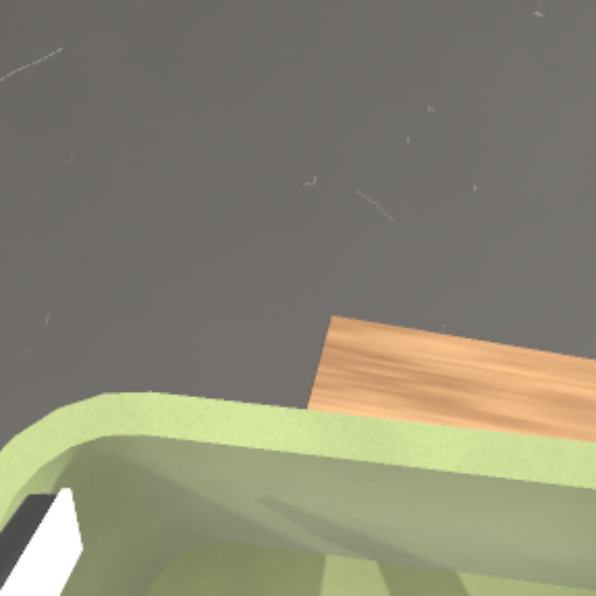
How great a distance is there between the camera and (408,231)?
260 millimetres

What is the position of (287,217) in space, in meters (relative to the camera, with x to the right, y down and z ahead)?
(-0.003, -0.027, 0.268)

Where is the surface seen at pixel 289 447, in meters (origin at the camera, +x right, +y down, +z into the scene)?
(-0.001, 0.026, 0.139)

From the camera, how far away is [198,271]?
0.859ft

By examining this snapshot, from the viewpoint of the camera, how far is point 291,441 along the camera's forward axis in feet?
0.457

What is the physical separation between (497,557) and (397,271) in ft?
0.324

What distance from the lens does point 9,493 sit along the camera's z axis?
14.1cm

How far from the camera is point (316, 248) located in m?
0.261

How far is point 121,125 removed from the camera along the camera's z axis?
297 mm

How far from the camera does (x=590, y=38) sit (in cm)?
29.2

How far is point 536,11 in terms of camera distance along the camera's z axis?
30.2 centimetres

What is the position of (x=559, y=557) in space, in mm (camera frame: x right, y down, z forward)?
(57, 57, 173)

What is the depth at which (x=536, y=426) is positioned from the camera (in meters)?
0.222
